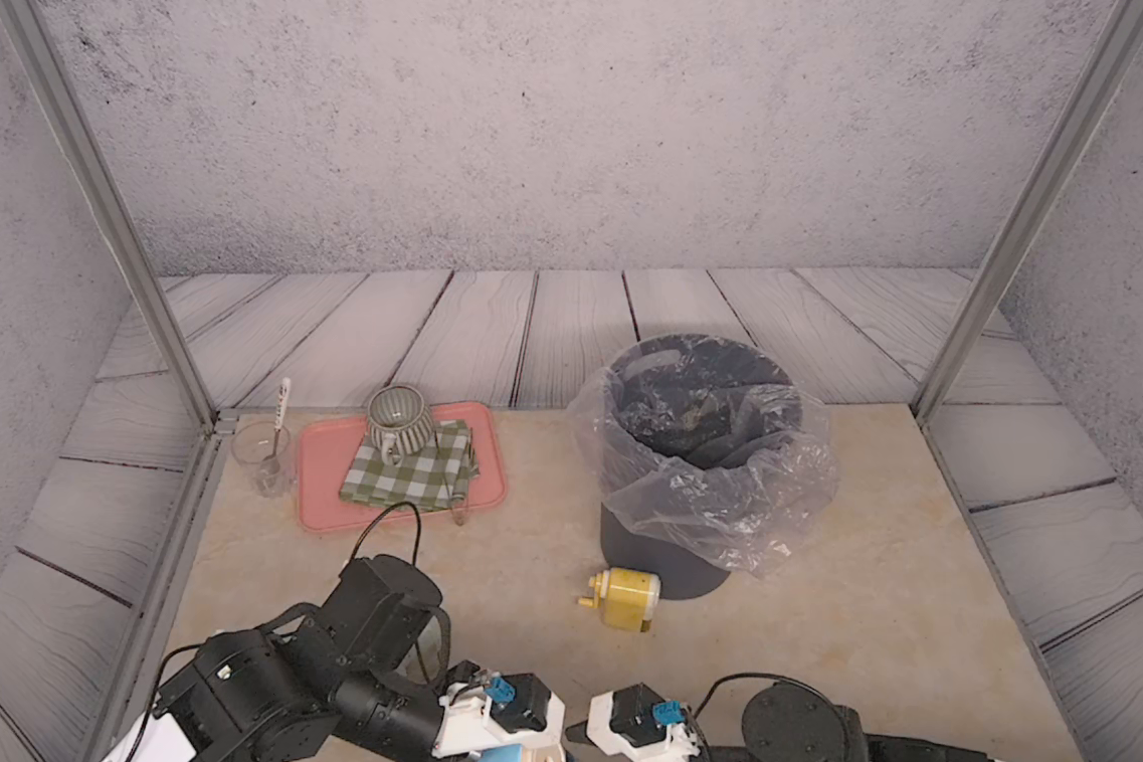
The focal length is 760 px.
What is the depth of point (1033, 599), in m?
1.013
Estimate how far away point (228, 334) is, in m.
1.158
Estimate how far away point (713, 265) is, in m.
1.079
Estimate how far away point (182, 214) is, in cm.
101.0
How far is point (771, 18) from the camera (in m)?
0.839
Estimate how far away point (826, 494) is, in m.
0.801
